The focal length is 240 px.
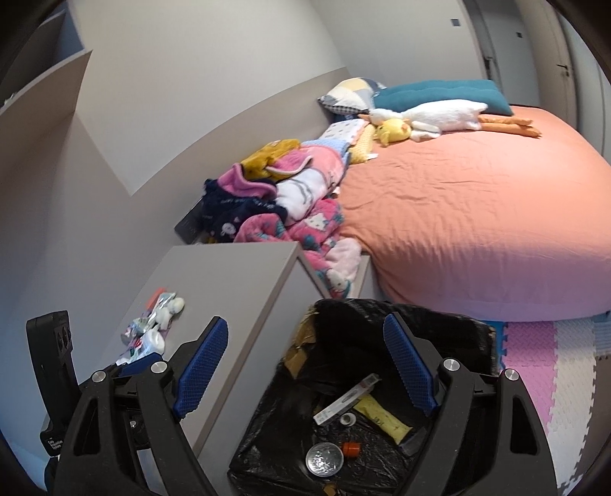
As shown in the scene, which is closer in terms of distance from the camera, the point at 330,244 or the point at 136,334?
the point at 136,334

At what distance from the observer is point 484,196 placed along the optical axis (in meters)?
0.638

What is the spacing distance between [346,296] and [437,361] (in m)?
0.524

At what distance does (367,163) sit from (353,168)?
8.0cm

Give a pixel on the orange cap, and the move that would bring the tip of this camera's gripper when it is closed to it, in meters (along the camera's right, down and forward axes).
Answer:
(351,448), offset (0.086, 0.334, 0.203)

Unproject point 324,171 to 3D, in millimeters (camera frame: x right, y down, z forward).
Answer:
(68, -330, 869)

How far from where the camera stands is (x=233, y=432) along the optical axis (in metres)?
0.268

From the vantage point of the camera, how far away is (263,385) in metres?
0.332

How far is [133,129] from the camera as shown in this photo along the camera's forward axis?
0.498 meters

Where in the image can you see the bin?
[401, 309]

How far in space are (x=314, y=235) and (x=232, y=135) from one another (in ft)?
1.862

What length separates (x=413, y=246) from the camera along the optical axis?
0.679 meters

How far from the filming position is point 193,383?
0.074m

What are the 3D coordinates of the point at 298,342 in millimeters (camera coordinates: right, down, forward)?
(-15, 150, 393)

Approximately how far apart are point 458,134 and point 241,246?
50.01 inches

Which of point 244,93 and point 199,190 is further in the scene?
point 244,93

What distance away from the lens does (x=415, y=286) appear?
0.744 meters

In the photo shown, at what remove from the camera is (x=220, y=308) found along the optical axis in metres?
0.371

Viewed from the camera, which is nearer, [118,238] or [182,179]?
[118,238]
